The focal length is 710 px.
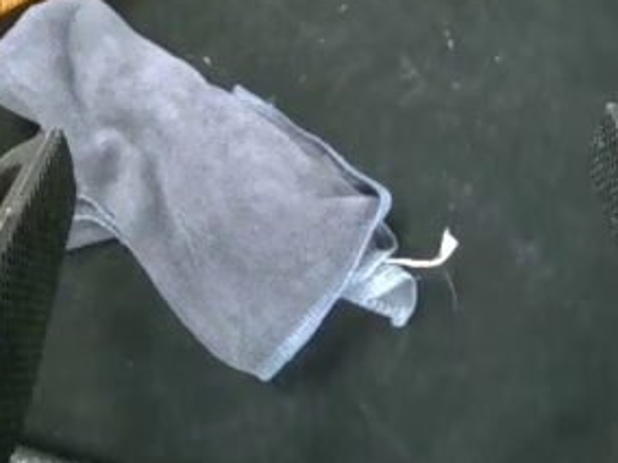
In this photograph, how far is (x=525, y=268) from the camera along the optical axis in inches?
12.84

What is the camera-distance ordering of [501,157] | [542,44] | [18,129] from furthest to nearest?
[542,44] > [501,157] > [18,129]

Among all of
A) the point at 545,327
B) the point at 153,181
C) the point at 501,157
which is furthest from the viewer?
the point at 501,157

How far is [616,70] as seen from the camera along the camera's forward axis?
37.7cm

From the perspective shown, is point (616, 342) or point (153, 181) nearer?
point (153, 181)

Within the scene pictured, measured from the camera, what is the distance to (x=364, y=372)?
0.294 metres

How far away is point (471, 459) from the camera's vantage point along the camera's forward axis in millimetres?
292

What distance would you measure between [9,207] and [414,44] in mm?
294

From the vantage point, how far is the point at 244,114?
0.912 feet

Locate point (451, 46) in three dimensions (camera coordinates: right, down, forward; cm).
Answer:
(7.4, -9.6, 36.1)

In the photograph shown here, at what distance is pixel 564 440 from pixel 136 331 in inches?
7.14

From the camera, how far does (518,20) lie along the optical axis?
376mm

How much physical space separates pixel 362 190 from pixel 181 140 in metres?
0.072

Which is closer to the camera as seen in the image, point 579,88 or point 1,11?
point 1,11

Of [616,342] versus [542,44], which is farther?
[542,44]

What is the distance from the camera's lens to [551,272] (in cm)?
32.8

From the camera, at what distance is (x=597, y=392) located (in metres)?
0.314

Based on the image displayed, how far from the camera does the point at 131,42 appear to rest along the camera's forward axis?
0.281 m

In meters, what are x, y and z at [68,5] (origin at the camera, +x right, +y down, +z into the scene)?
(-0.097, -0.091, 0.271)

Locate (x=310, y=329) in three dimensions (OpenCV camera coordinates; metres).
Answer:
(0.000, 0.034, 0.250)

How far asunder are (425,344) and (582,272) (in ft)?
0.283

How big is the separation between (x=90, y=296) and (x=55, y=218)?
17.8 cm

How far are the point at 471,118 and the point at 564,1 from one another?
0.104m
